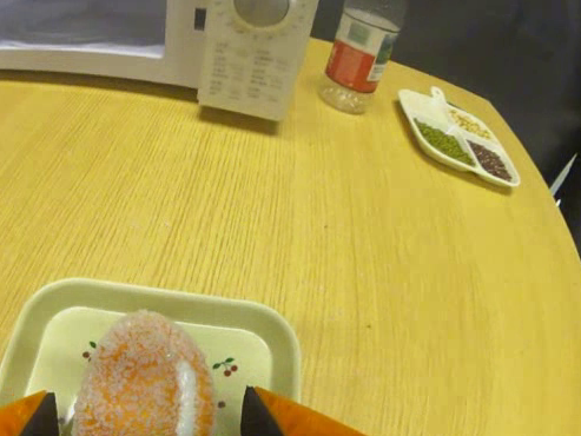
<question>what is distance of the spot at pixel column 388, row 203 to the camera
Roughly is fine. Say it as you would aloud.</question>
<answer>thirty-two centimetres</answer>
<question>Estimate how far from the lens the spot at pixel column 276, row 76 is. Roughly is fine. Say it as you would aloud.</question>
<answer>twenty-eight centimetres</answer>
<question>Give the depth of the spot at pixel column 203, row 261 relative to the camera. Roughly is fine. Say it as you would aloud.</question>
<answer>twenty-two centimetres</answer>
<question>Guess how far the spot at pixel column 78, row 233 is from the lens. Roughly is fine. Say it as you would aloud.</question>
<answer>twenty-one centimetres</answer>
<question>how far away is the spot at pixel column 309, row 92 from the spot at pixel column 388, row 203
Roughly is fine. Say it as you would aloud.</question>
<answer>eighteen centimetres</answer>
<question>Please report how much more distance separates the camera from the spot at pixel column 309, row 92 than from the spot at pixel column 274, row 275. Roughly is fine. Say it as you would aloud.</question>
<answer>eighteen centimetres</answer>
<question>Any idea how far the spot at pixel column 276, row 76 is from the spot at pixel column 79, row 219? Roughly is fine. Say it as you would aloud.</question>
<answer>nineteen centimetres</answer>
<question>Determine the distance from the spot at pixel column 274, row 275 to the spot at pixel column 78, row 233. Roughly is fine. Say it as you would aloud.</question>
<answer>thirteen centimetres</answer>
